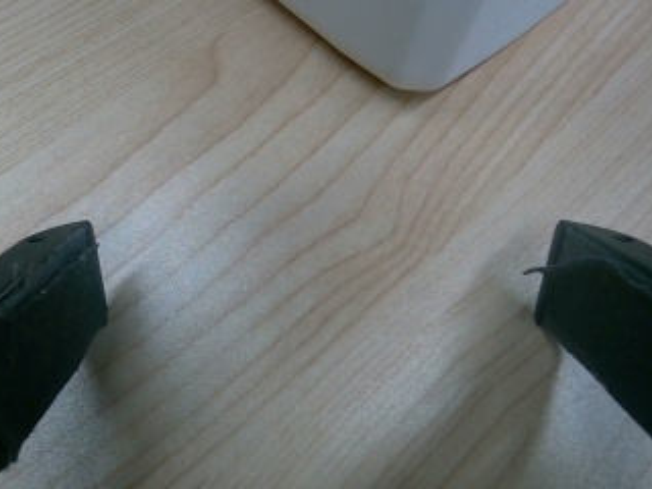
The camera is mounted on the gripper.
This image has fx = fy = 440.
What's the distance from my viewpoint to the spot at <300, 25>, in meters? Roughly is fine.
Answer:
0.13 m.
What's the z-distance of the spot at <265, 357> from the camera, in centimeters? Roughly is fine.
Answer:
9 cm.
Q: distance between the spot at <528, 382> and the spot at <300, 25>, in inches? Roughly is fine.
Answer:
4 in.
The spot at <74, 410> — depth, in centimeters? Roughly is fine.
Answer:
8 cm.
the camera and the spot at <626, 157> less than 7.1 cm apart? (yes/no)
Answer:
No.
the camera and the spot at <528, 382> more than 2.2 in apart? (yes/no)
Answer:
Yes.
